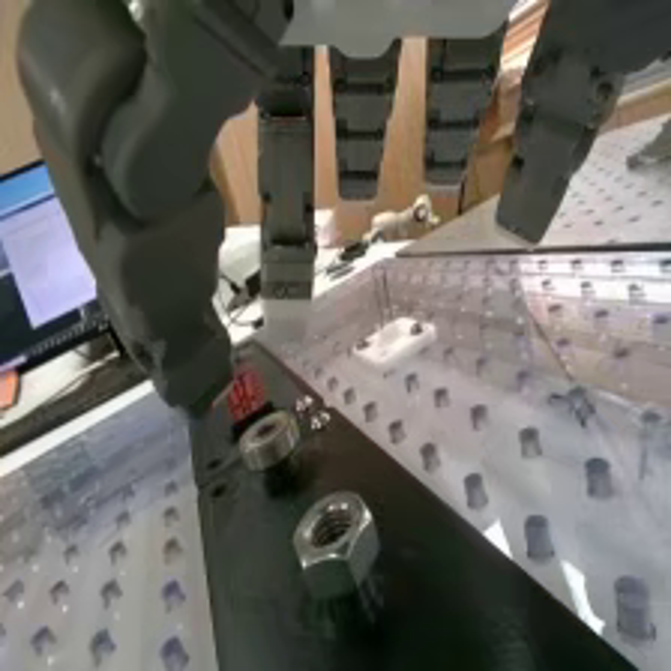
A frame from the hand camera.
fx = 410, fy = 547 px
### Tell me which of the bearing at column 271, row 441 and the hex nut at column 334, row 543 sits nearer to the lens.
The hex nut

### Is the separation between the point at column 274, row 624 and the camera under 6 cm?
No

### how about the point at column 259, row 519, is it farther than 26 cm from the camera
No

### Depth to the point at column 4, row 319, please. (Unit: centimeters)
About 89.7 cm

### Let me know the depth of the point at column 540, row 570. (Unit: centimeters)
About 9.7 cm

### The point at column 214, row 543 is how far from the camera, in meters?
About 0.142 m

